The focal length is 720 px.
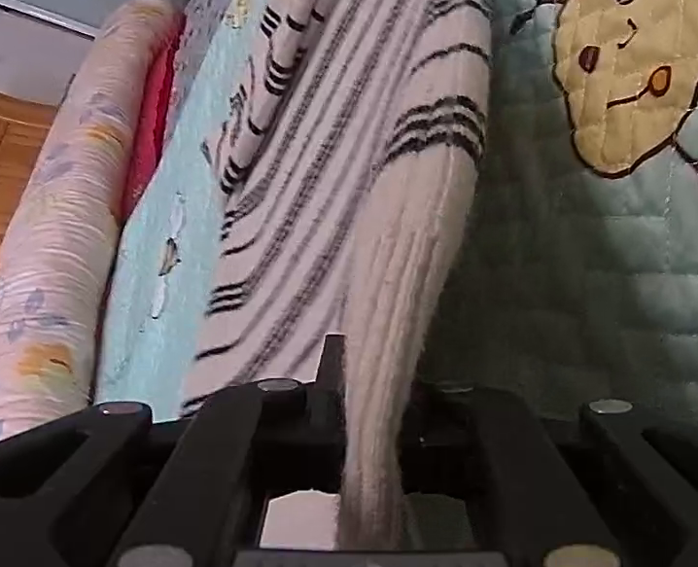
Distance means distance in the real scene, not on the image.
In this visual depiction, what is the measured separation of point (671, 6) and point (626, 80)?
2.7 cm

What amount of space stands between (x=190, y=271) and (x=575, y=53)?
58.8cm

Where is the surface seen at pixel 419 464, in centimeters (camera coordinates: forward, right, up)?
(9.5, 0.9, -2.4)

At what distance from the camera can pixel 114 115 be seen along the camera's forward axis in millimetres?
1451

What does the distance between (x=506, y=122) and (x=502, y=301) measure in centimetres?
7.1

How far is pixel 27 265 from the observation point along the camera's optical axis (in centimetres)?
114.1

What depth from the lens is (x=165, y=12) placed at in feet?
5.881

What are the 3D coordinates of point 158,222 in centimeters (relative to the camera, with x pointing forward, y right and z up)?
(107.1, -28.8, 8.8)

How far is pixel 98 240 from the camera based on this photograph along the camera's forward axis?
4.053ft

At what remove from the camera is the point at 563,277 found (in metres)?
0.219

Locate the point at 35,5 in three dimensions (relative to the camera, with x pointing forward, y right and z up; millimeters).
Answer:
(2526, -1257, 1060)

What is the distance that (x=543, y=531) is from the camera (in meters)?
0.065

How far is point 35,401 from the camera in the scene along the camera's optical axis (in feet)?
3.183

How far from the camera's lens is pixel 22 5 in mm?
2514

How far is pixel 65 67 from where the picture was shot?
247.8 cm

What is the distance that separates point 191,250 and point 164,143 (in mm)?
737

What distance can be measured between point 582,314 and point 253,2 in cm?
78.5
